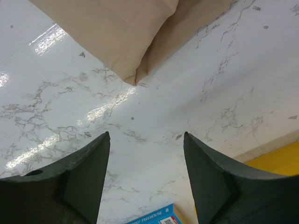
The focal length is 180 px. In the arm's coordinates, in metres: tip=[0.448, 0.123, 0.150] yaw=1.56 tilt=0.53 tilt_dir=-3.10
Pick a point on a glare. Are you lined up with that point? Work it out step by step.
Glare: pixel (47, 39)
Going straight down, the gripper lands at: (149, 96)
Error right in the image: about -0.145 m
Error up in the image: about 0.081 m
Image right, in the arm's axes = (cos(yaw), sin(yaw)) = (cos(1.56), sin(1.56)) = (0.011, 1.000)
Image up, in the arm's axes = (-sin(yaw), cos(yaw)) = (-1.000, 0.011)
Move = error right * image right + error up * image up = -0.145 * (0.011, 1.000) + 0.081 * (-1.000, 0.011) = (-0.083, -0.144) m
New position = tip + move = (0.448, 0.123) + (-0.083, -0.144) = (0.365, -0.021) m
Length of the move = sqrt((-0.083)^2 + (-0.144)^2) = 0.166 m
Lined up (within 0.02 m)? 0.166 >= 0.02, so no
